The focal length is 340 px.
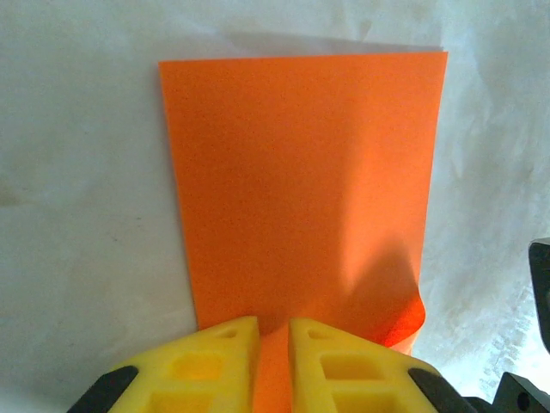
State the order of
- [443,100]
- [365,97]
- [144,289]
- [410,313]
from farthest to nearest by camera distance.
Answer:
[410,313]
[443,100]
[365,97]
[144,289]

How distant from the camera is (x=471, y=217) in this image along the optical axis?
6.29 inches

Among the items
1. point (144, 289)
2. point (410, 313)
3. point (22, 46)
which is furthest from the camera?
point (410, 313)

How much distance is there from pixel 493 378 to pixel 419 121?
0.840 ft

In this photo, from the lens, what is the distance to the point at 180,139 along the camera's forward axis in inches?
2.64

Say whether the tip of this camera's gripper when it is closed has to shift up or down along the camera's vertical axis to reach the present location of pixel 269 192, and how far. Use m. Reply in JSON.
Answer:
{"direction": "up", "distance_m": 0.038}

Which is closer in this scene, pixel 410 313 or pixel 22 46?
pixel 22 46

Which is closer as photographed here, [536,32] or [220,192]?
[220,192]

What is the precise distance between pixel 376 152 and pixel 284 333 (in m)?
0.06

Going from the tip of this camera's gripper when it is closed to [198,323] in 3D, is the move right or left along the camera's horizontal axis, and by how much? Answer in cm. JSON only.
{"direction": "left", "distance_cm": 1.8}

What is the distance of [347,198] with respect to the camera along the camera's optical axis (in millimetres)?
102

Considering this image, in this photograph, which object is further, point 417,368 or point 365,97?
point 365,97

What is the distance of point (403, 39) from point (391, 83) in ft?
0.04

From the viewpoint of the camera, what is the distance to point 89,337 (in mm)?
67

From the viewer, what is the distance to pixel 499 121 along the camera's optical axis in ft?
0.50

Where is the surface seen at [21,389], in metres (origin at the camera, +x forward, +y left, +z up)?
(0.063, 0.046, -0.034)

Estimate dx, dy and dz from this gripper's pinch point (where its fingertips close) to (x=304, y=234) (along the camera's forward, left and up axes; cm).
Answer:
(0.1, -0.9, 2.7)

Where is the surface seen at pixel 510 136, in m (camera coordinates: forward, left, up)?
(0.162, -0.117, 0.035)

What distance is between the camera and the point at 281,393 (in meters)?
0.11

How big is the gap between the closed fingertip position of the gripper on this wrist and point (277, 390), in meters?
0.03

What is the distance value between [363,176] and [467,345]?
0.17 m

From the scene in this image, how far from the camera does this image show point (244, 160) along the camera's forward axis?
77 mm

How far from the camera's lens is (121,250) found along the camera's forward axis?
0.07 meters

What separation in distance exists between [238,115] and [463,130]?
104mm

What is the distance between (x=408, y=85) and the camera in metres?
0.10

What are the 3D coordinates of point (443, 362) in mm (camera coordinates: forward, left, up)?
(189, -98, -86)
